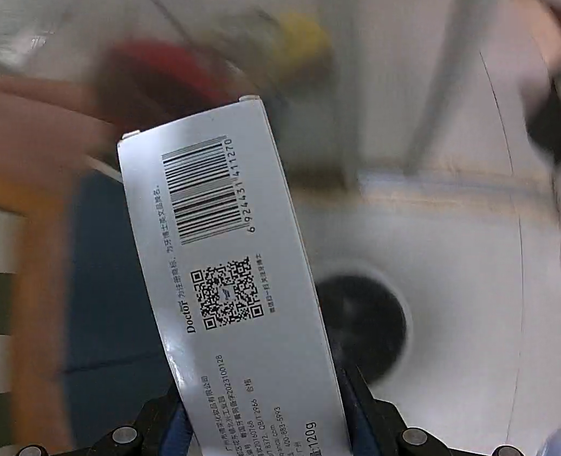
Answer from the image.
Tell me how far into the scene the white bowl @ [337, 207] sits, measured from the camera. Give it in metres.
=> white bowl not visible
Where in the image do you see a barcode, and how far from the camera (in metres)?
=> [242, 308], 0.092 metres
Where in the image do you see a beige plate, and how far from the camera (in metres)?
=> not found
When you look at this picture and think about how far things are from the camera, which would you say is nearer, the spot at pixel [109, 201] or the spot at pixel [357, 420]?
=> spot at pixel [357, 420]
